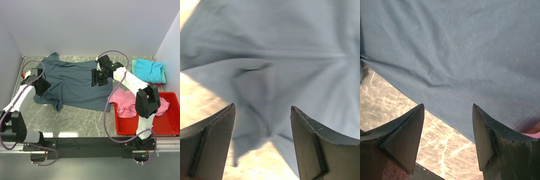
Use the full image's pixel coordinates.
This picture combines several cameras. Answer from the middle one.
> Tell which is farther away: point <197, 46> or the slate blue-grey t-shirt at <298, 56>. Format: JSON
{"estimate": "slate blue-grey t-shirt at <298, 56>"}
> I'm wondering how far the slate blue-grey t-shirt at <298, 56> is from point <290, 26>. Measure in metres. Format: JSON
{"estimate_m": 0.049}
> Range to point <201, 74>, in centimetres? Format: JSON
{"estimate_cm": 21.0}
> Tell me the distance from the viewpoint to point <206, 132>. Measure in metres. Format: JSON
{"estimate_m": 0.082}
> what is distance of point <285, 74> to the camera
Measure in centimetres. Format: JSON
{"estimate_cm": 25.1}
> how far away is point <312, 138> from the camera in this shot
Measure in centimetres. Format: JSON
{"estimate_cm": 7.6}
